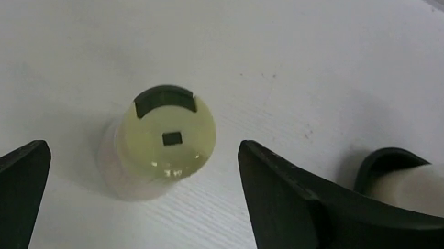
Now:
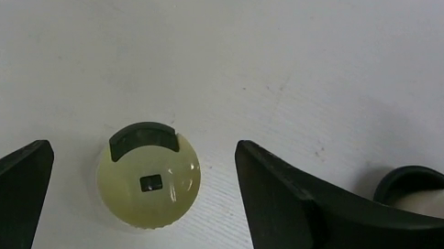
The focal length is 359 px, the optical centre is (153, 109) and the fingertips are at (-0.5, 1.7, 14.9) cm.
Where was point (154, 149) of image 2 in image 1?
[175, 109]
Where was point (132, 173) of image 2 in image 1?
[155, 129]
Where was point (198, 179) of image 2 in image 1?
[213, 138]
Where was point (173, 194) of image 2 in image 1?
[192, 149]
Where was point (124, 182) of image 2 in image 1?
[148, 137]
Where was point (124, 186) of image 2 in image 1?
[148, 140]
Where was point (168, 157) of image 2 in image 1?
[187, 117]
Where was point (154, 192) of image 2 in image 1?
[175, 147]
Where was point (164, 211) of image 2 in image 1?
[183, 164]
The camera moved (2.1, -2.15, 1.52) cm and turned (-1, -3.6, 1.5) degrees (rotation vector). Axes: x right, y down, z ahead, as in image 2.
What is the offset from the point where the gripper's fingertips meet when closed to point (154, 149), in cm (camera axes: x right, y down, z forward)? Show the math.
Same point in image 1: (175, 109)
Lens distortion: small
With the camera's turn undone = (175, 109) rotated by (1, 3.6, -1.5) degrees = (198, 102)
Disparity in y = 102 − 149 = -47 px
Pixels from centre = 102 − 109 = -7 px
Depth = (focal length × move down − pixels from centre × move ahead) / disparity = (359 × (-2.15) − (-7) × 1.52) / (-47) = (-771.85 − (-10.64)) / (-47) = -761.21 / (-47) = 16.2 cm
Right of the camera = (x − centre x) × depth / focal length = (154 − 153) × 16.2 / 359 = 0.0 cm
Down from the camera = (y − centre y) × depth / focal length = (149 − 109) × 16.2 / 359 = 1.8 cm
From the fingertips = (right, down, depth) − fingertips = (0.0, 1.8, 16.2) − (-0.5, 1.7, 14.9) = (0.5, 0.1, 1.3) cm
Between the fingers? maybe
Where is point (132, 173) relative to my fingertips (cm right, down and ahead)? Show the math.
Same point in image 1: (155, 129)
Lens distortion: small
With the camera's turn undone = (155, 129) rotated by (1, 3.6, -1.5) degrees = (178, 122)
Disparity in y = 122 − 173 = -51 px
Pixels from centre = 122 − 109 = 13 px
Depth = (focal length × move down − pixels from centre × move ahead) / disparity = (359 × (-2.15) − 13 × 1.52) / (-51) = (-771.85 − 19.76) / (-51) = -791.61 / (-51) = 15.5 cm
Right of the camera = (x − centre x) × depth / focal length = (132 − 153) × 15.5 / 359 = -0.9 cm
Down from the camera = (y − centre y) × depth / focal length = (173 − 109) × 15.5 / 359 = 2.8 cm
From the fingertips = (right, down, depth) − fingertips = (-0.9, 2.8, 15.5) − (-0.5, 1.7, 14.9) = (-0.4, 1.1, 0.6) cm
Between the fingers? maybe
